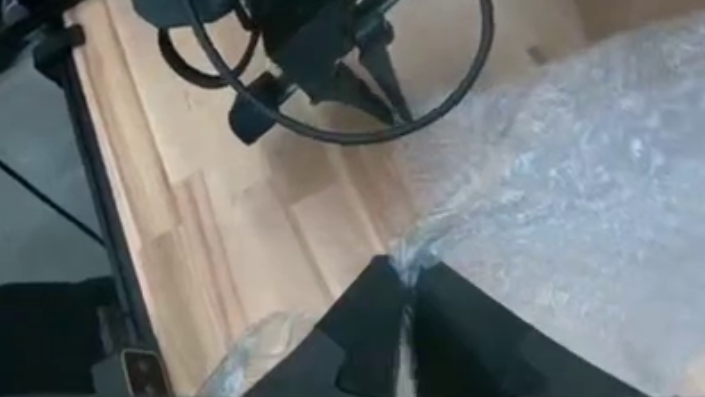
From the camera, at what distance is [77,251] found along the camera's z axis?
1450 mm

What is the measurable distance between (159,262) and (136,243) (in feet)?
0.105

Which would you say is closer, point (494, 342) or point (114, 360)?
point (494, 342)

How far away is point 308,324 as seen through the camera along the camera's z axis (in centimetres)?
42.9

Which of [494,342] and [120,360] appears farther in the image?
[120,360]

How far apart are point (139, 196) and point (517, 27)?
36.0cm

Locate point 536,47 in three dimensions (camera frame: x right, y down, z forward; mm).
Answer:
(150, -124, 468)

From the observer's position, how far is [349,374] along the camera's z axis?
0.204ft

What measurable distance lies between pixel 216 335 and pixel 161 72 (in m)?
0.273

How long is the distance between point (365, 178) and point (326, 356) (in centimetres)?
39.9

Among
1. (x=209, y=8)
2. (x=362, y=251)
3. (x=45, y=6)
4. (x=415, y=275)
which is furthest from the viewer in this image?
(x=45, y=6)

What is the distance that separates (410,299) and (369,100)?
1.118 feet

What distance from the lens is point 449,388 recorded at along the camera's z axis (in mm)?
77

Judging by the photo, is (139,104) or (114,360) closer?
(114,360)

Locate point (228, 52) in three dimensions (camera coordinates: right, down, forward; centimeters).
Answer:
(-12.0, -14.2, 55.2)

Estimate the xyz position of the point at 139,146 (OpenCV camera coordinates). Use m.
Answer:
(-0.199, -0.048, 0.534)

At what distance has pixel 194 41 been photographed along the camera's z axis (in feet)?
1.883

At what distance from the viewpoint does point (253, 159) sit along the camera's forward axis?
500 millimetres

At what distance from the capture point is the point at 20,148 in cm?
158.5

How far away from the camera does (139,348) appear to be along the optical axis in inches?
17.07

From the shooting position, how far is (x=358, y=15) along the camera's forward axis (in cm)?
37.4

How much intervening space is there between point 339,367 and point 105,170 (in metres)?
0.520

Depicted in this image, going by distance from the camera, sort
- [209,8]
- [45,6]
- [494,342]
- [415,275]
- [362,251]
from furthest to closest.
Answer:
[45,6] → [362,251] → [209,8] → [415,275] → [494,342]
